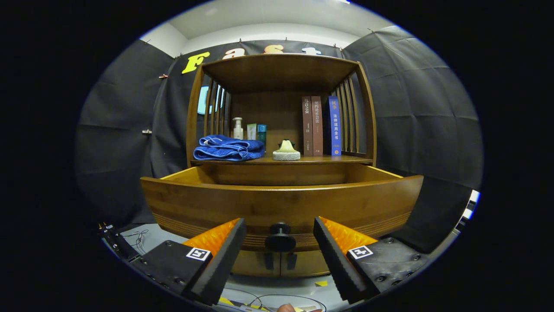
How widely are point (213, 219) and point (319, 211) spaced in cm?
14.3

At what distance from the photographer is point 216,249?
0.254 ft

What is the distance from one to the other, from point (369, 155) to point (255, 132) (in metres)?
0.45

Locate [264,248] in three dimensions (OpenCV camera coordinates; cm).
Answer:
(-2.2, 13.7, 15.9)

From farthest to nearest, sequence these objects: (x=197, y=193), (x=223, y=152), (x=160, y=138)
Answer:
(x=160, y=138), (x=223, y=152), (x=197, y=193)

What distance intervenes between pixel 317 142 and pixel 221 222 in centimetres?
45.4

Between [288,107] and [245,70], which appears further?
[288,107]

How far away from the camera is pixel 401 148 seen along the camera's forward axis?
63.3 cm

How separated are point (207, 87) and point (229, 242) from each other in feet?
4.17

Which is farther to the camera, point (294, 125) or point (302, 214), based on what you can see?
point (294, 125)

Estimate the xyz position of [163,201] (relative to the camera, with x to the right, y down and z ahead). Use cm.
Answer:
(-18.9, 7.3, 16.1)

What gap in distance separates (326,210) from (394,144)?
0.86 m

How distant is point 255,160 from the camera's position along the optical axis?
38.3 cm

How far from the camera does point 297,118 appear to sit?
662 millimetres

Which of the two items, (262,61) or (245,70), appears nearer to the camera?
(262,61)

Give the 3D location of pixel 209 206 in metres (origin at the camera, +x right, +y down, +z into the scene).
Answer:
(-0.094, 0.068, 0.162)

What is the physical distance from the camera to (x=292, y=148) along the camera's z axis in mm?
363

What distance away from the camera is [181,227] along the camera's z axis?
0.16 meters

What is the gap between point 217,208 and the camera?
0.16 meters

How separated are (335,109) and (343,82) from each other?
163mm

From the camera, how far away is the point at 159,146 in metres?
0.91

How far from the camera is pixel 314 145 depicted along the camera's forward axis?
52.3cm

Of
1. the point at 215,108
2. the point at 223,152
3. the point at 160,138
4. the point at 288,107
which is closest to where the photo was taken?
the point at 223,152
